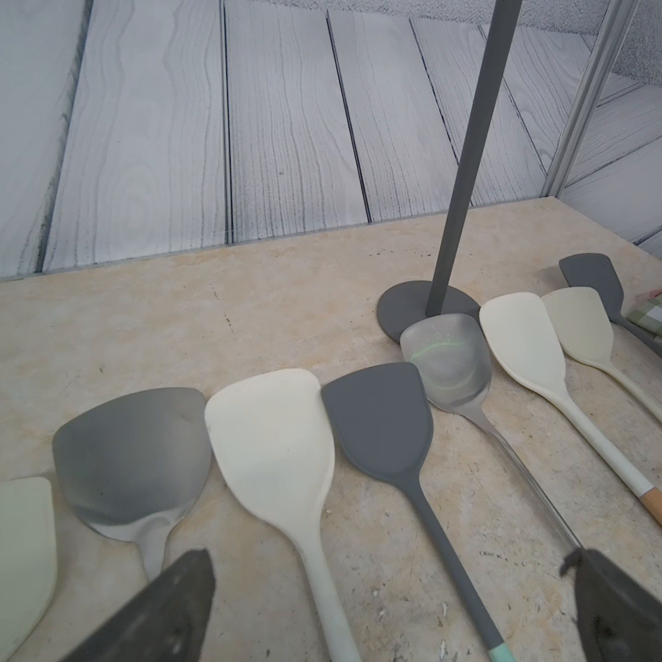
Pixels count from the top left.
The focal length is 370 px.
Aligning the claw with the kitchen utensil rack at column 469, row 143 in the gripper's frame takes 3.1in to the right and 3.7in up.
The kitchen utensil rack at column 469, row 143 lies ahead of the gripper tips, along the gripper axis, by 12.3in.
